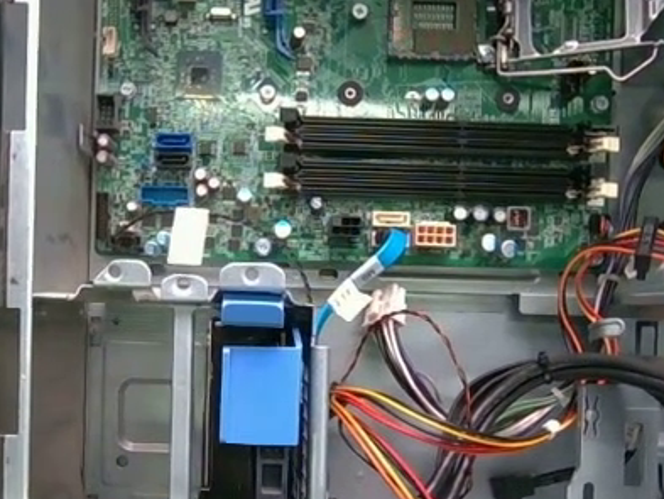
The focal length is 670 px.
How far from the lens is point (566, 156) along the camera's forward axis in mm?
331

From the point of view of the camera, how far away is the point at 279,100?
325mm

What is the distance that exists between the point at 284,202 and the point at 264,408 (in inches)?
6.27

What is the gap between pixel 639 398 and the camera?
28.7cm

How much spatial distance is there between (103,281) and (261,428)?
0.057 metres

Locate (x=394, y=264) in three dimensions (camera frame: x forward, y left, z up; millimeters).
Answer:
(326, -29, -8)

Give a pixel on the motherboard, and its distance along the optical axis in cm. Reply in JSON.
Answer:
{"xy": [391, 105], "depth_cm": 33.0}

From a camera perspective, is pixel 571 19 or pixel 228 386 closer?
pixel 228 386

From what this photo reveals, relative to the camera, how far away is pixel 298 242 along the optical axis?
1.049ft

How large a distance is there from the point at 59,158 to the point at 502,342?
223mm

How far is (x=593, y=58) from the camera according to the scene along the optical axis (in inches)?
13.08

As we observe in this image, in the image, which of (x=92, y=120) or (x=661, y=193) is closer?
(x=92, y=120)

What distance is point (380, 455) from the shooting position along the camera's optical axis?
0.260 m

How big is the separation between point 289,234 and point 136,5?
0.130 metres

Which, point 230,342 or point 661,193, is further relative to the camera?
point 661,193

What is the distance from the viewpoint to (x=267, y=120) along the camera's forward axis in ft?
1.060

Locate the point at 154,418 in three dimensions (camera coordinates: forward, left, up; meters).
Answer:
(0.318, 0.088, -0.084)

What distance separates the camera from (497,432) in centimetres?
31.6
